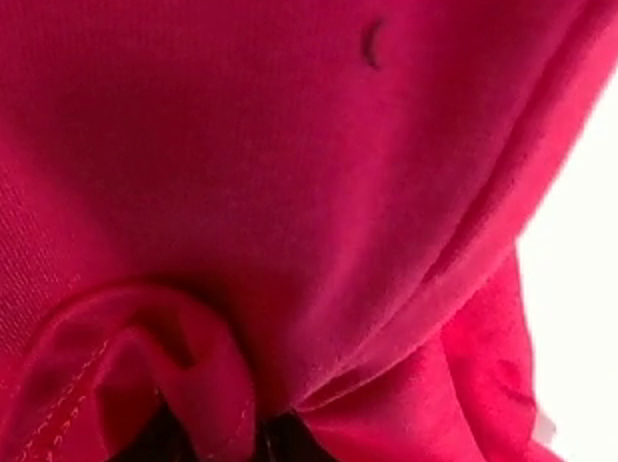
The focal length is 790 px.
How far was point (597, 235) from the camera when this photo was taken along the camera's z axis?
12.9 centimetres

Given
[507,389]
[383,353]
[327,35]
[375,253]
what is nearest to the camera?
[327,35]

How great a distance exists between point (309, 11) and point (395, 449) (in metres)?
0.095

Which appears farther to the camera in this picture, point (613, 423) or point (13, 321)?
point (613, 423)

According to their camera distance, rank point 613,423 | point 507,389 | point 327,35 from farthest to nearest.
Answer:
point 613,423 > point 507,389 > point 327,35

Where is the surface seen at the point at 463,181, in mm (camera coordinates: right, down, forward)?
(19, -6, 104)

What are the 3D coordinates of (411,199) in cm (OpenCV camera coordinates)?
(1.3, -0.4, 10.4)

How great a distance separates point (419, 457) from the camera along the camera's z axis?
0.154 m

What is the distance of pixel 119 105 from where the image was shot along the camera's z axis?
0.088m

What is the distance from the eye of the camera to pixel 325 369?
0.119 metres

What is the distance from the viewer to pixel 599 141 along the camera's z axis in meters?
0.110

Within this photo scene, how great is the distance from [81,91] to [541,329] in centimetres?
10.2

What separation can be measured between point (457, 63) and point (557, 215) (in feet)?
0.129

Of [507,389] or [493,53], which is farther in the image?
[507,389]

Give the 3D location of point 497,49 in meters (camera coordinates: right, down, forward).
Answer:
(0.021, -0.020, 0.093)

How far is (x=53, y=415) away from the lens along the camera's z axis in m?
0.107

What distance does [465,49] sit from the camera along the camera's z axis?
9.3 cm

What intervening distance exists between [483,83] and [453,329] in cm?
6.2

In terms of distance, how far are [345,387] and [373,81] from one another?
0.204 ft

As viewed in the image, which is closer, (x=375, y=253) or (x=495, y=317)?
(x=375, y=253)

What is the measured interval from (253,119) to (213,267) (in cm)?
2.2

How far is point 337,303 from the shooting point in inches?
4.32

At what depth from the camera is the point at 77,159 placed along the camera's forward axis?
0.300ft
